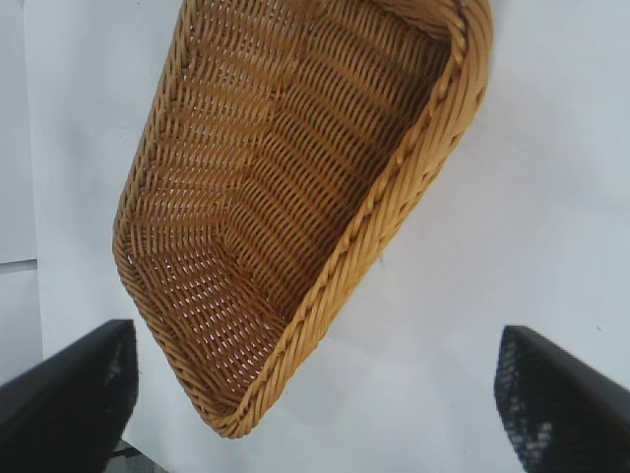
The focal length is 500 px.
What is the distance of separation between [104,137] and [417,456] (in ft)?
1.393

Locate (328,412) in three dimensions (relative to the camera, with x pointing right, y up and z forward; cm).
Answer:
(0.7, -12.8, 34.6)

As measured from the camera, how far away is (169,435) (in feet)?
1.612

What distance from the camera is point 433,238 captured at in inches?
11.39

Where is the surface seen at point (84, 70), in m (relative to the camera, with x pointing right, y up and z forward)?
(-0.250, 0.166, 0.545)

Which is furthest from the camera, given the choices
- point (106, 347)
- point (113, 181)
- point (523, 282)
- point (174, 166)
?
point (113, 181)

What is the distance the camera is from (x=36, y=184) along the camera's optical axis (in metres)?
0.642

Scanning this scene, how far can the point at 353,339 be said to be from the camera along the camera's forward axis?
1.078ft

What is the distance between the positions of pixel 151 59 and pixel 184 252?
19.8 cm

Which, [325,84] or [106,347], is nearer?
[106,347]

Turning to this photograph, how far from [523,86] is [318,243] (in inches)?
6.18

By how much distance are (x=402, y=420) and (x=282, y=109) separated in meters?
0.219

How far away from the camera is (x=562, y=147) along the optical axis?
0.805 ft

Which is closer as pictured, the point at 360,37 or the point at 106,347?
the point at 106,347

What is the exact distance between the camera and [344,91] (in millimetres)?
321

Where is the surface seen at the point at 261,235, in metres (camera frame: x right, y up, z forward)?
(-0.042, -0.007, 0.375)

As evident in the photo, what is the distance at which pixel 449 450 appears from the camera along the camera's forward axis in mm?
289

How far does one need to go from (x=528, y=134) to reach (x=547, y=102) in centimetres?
1.7

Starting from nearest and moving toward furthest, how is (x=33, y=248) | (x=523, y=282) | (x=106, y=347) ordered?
(x=106, y=347) → (x=523, y=282) → (x=33, y=248)

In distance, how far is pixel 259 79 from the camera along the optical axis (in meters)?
0.346

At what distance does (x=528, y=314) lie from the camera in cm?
25.8

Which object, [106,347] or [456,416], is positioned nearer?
[106,347]

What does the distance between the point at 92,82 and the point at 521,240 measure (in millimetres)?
467
